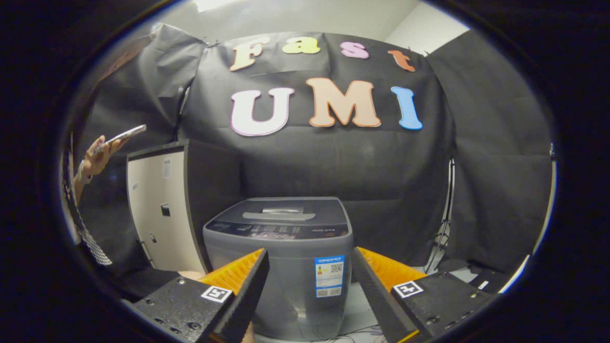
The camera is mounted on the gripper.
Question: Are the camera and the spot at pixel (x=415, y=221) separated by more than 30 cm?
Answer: Yes.

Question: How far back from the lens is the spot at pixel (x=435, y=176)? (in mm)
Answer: It's roughly 719 mm from the lens.

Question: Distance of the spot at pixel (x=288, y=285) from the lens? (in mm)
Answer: Approximately 259 mm.

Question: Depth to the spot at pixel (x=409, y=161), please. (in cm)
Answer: Roughly 71.3 cm from the viewpoint.

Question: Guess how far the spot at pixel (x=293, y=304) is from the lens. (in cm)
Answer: Around 25.6 cm.

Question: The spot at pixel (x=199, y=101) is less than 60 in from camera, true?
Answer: Yes.

